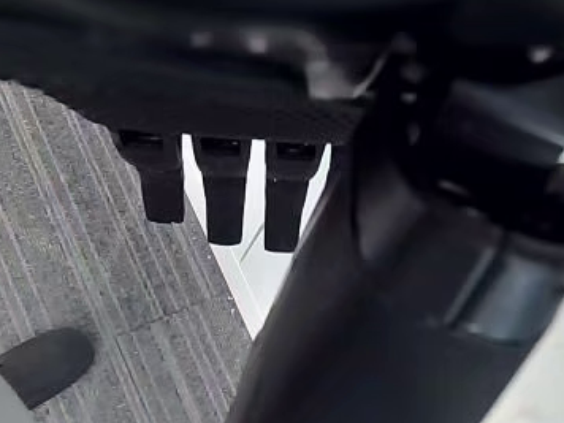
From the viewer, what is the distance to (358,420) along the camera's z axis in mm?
58

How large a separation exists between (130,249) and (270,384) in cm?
63.1

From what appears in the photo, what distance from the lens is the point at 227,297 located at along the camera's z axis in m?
0.670

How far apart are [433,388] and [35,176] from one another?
0.702m

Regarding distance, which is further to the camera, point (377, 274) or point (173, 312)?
point (173, 312)

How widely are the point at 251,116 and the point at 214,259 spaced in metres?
0.626

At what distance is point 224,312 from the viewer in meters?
0.661

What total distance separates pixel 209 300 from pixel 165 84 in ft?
2.039

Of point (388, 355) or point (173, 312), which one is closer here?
point (388, 355)

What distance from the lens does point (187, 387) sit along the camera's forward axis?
2.015ft

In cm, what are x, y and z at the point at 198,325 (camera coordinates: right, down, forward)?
(-11.4, 15.5, 64.6)

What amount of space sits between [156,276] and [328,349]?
24.76 inches

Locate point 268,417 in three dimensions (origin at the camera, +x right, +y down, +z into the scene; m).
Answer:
(-0.002, 0.028, 0.064)

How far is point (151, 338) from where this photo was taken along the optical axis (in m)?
0.625

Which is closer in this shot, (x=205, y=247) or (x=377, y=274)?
(x=377, y=274)

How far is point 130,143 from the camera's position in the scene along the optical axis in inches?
4.32

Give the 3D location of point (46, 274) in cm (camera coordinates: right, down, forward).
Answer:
(-30.3, 8.2, 62.0)

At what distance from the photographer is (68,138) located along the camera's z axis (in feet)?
2.273

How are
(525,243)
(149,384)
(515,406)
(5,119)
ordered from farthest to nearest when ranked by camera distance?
(5,119)
(149,384)
(515,406)
(525,243)

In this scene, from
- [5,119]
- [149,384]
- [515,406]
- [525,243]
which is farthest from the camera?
[5,119]

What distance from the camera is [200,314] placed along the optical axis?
0.652 m

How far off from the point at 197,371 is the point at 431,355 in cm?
61.7

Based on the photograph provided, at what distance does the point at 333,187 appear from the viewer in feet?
0.197
